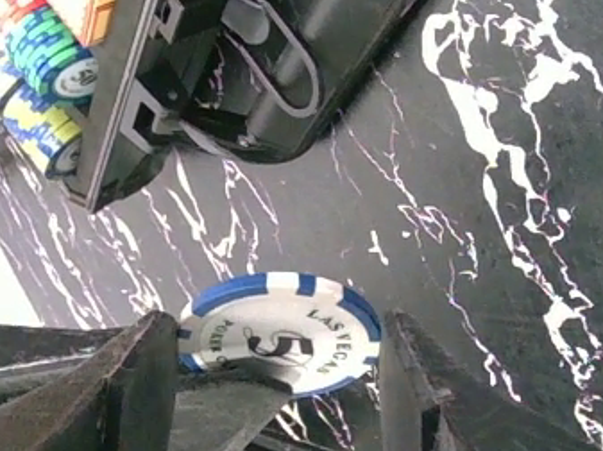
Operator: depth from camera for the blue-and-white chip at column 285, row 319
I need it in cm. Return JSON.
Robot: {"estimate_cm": 14.8}
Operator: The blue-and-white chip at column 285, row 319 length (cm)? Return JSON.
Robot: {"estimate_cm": 3.9}
